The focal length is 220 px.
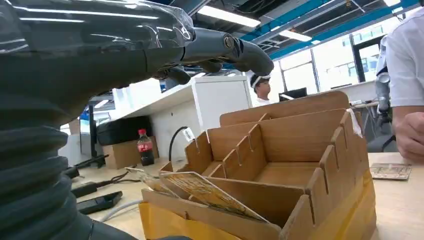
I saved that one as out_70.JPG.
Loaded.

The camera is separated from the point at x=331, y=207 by 14 cm.
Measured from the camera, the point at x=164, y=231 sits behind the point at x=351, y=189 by 5 cm.
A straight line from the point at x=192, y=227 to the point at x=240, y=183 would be 5 cm long.
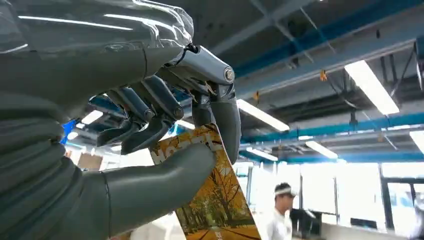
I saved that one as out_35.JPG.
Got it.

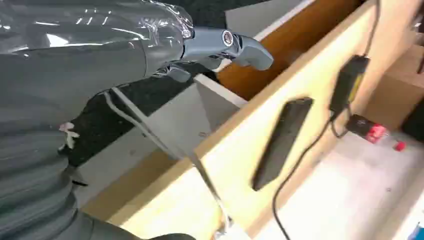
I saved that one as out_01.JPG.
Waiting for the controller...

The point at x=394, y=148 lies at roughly 73 cm from the camera.
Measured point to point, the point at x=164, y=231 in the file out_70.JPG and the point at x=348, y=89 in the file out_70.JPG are 271 cm apart.
